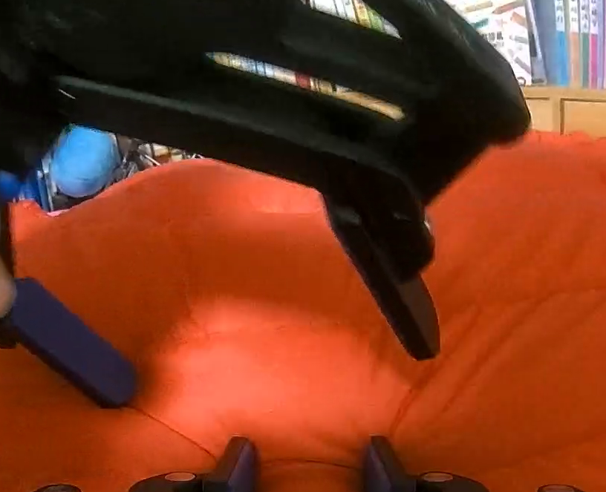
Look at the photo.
Q1. Need to know how much deeper pixel [579, 467] is than pixel [180, 121].
A) 3.9cm B) 2.7cm C) 5.6cm
A1. B

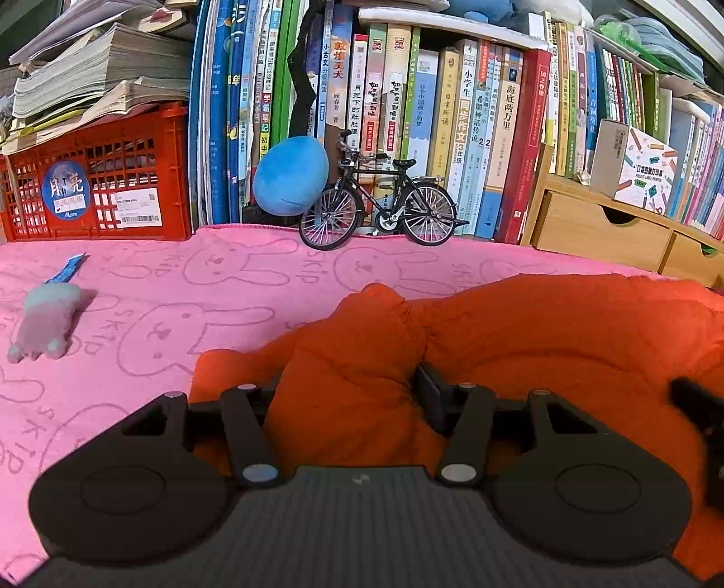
Q2. Need to know how much deeper pixel [336, 123] is than pixel [120, 331].
A) 21.5cm B) 11.7cm
A2. B

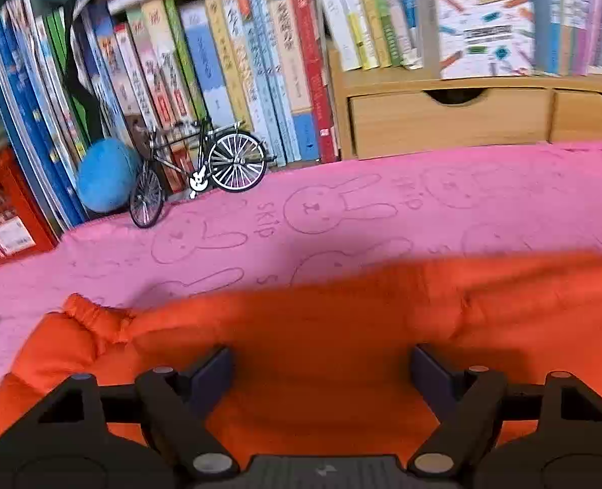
Q3. Need to know how much deeper pixel [158, 178] is than pixel [297, 275].
A) 13.3cm B) 5.3cm C) 8.4cm
A3. C

